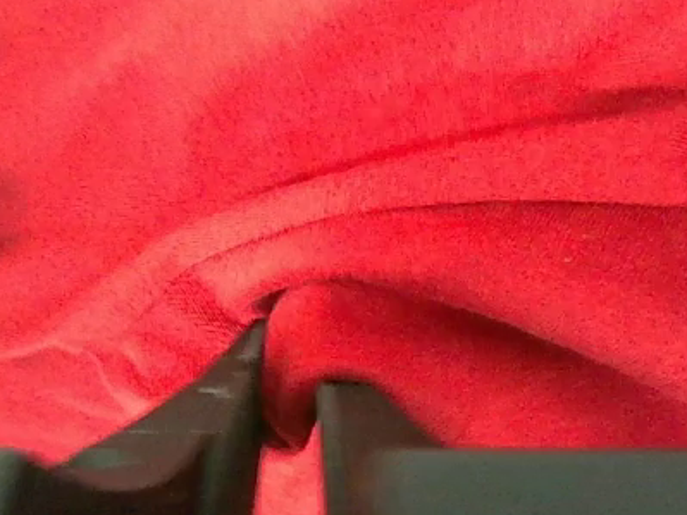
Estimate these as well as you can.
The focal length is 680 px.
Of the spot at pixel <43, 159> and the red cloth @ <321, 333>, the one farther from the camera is the spot at pixel <43, 159>.
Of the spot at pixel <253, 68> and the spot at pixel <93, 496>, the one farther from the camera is the spot at pixel <253, 68>.
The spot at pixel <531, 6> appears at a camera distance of 12.1 centimetres.
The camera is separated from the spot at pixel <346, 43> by 13.0 centimetres.
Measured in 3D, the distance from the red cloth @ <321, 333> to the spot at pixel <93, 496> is 8.9 centimetres.
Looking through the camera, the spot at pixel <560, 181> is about 12.6 centimetres away.
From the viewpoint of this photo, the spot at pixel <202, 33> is 13.8 centimetres away.
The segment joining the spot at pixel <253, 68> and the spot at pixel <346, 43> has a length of 2.0 centimetres.
